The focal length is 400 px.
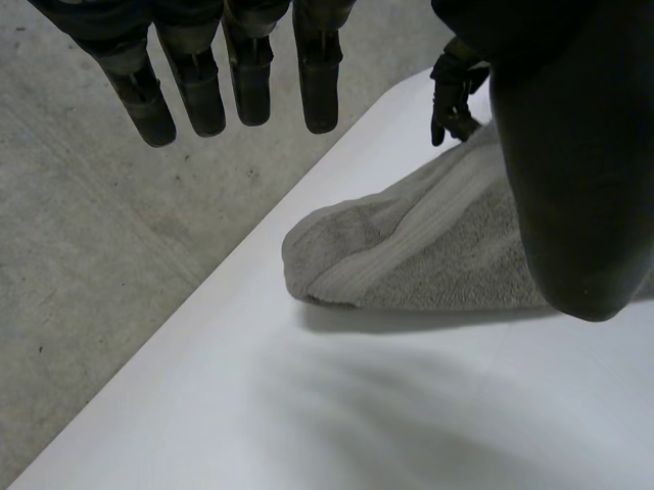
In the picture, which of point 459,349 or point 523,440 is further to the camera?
point 459,349

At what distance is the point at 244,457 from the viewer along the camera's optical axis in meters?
0.315

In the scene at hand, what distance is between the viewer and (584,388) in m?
0.209

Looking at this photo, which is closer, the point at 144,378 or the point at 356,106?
the point at 144,378

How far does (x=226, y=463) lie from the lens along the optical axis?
1.049ft

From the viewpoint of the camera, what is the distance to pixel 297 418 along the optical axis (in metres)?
0.314

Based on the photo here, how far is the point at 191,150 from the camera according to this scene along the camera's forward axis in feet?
2.213

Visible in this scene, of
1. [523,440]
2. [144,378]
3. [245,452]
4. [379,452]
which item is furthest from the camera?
[144,378]

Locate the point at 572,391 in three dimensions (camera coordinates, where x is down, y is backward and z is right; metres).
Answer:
(0.076, -0.211, 0.130)

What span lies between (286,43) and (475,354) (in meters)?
0.735

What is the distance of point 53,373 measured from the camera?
1.805 ft

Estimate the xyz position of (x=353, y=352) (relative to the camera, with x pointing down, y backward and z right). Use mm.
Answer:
(87, -335, 21)

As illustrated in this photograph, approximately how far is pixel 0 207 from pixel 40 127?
4.80 inches

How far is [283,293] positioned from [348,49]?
649 mm

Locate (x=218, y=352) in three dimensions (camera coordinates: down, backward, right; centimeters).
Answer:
(12.2, -46.8, -12.8)

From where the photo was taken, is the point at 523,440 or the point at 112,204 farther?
the point at 112,204

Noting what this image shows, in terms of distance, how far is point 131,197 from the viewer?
61.6 cm

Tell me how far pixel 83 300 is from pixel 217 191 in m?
0.268

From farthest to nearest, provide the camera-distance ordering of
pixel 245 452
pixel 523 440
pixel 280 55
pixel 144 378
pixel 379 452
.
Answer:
pixel 280 55, pixel 144 378, pixel 245 452, pixel 379 452, pixel 523 440

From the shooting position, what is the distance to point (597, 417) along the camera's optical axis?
196 mm

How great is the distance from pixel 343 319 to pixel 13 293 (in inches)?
17.92

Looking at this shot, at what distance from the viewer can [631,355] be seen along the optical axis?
20.8 centimetres

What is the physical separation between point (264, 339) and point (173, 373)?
0.146 metres
